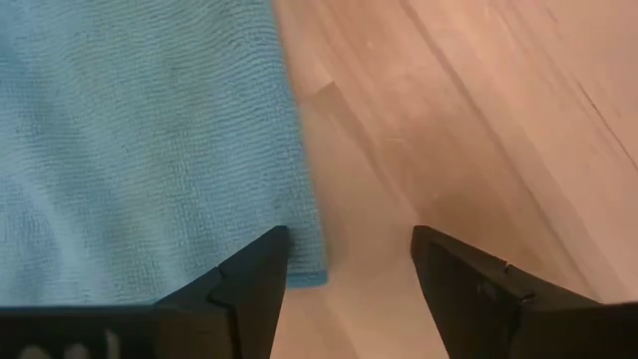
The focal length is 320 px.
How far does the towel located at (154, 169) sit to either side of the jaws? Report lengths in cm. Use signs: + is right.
-7.3
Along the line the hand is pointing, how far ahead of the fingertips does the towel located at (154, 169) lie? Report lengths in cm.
2.0
